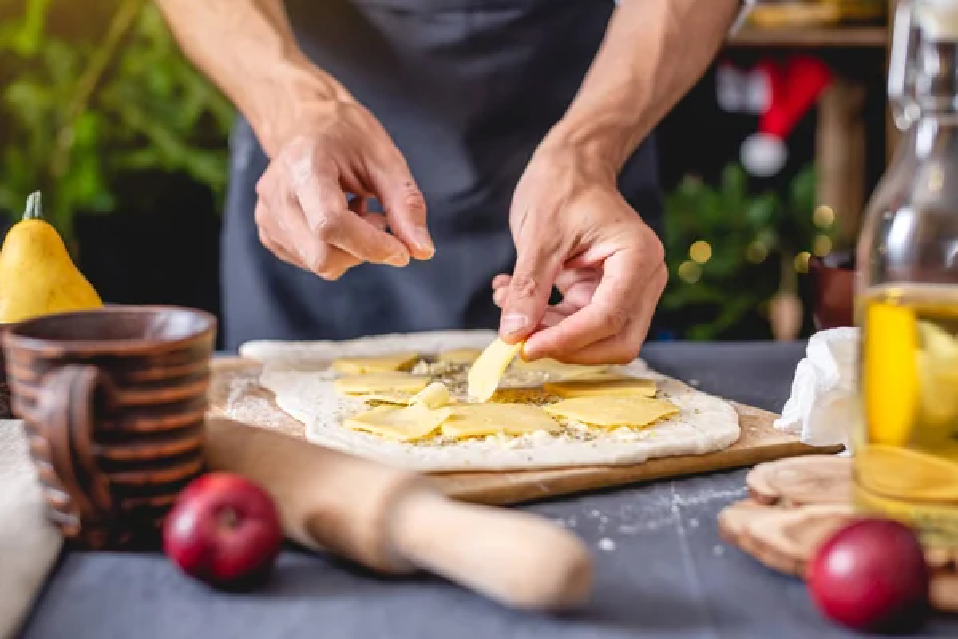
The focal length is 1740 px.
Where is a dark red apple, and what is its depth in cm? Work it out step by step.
Location: (870, 577)
Edges: (810, 564), (928, 587)
Span in the image = sqrt((928 - 810)**2 + (587 - 564)**2) = 120 px
Actual span ~ 5.8 cm
Distance = focal length * actual span / span in the image = 1740 * 5.8 / 120 = 84.1 cm
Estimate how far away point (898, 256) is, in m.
0.94
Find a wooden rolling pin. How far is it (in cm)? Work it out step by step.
Location: (404, 521)
Edges: (206, 448), (589, 588)
Span in the image = sqrt((589 - 206)**2 + (588 - 448)**2) = 408 px
Actual span ~ 21.0 cm
Distance = focal length * actual span / span in the image = 1740 * 21.0 / 408 = 89.6 cm
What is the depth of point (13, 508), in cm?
94.4
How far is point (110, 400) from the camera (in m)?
0.90
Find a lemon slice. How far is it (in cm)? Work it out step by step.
Location: (891, 373)
Edges: (890, 304), (891, 444)
Span in the image = sqrt((891 - 890)**2 + (444 - 304)**2) = 140 px
Actual span ~ 7.4 cm
Distance = focal length * actual span / span in the image = 1740 * 7.4 / 140 = 92.0 cm
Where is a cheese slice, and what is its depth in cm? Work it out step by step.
Location: (613, 411)
Edges: (545, 409), (677, 411)
Span in the image = sqrt((677 - 545)**2 + (411 - 409)**2) = 132 px
Actual span ~ 8.9 cm
Distance = focal length * actual span / span in the image = 1740 * 8.9 / 132 = 117.3 cm
